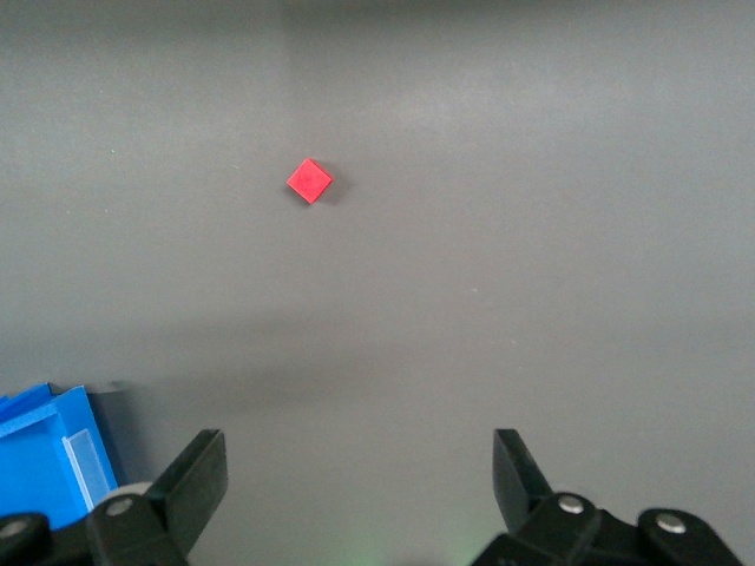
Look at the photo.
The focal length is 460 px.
Starting at the middle of the photo, does the path to the bin at column 48, row 455 head towards or away from the left border?
Towards.
If someone looks at a mirrored copy of this photo, which side, right or left, should they search for the bin at column 48, row 455?
Right.
